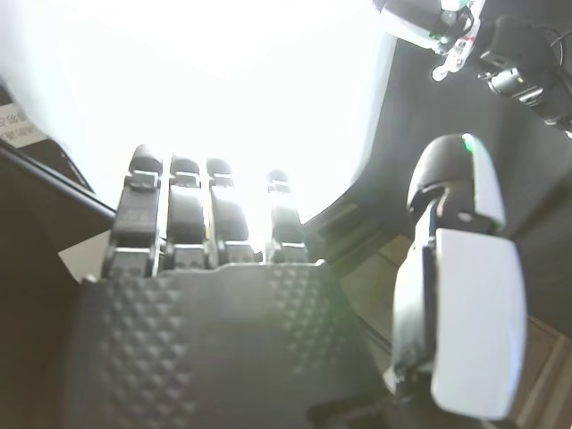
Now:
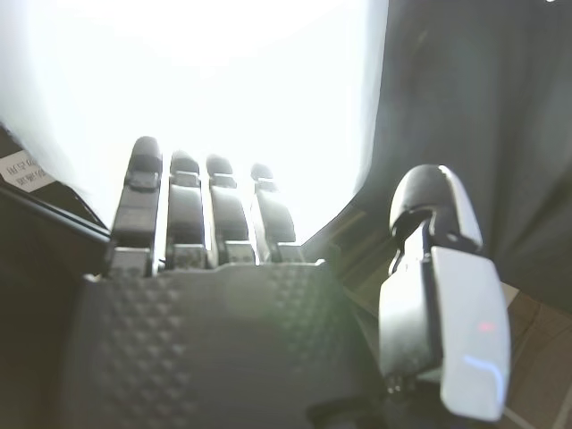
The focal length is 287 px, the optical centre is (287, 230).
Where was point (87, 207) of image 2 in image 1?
[73, 166]
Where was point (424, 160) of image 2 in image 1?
hidden
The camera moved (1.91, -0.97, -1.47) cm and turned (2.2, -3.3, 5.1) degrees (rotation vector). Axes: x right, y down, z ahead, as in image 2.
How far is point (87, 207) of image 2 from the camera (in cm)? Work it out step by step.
Match in image 1: (73, 166)
Lens distortion: too large to triangulate
Estimated depth ≈ 35.1 cm
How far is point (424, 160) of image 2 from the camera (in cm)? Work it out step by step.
Match in image 1: hidden, so can't triangulate
Estimated depth ≈ 74.2 cm
